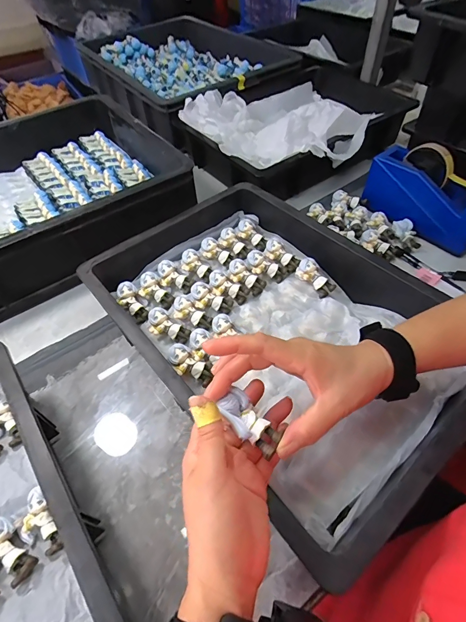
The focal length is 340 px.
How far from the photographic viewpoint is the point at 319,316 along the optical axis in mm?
452

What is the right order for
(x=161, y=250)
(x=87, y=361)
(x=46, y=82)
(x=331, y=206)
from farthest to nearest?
(x=46, y=82)
(x=331, y=206)
(x=161, y=250)
(x=87, y=361)

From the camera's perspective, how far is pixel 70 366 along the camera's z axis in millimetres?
465

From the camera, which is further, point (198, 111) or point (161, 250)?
point (198, 111)

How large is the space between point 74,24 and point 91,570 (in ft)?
6.69

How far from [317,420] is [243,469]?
0.231 feet

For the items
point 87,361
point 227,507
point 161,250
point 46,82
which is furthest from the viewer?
point 46,82

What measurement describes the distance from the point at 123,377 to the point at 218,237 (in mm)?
259

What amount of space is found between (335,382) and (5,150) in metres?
0.79

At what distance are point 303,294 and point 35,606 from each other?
439 millimetres

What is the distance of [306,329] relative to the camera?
445 millimetres

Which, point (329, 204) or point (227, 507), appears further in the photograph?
point (329, 204)

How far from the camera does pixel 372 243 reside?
1.746 feet

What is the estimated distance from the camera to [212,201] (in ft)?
1.78

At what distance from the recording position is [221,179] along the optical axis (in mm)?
702

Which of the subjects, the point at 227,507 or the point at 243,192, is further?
the point at 243,192

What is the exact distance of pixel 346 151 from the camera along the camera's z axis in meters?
0.60

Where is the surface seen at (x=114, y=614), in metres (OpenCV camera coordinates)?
(-0.082, 0.211, 0.234)

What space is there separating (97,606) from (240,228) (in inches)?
18.92

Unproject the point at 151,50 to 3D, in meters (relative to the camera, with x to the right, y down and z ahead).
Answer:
(-0.236, -0.759, 0.983)

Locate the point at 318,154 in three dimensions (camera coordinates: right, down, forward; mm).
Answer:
(150, -274, 591)

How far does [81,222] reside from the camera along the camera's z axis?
0.50 m

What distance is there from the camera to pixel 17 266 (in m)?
0.48
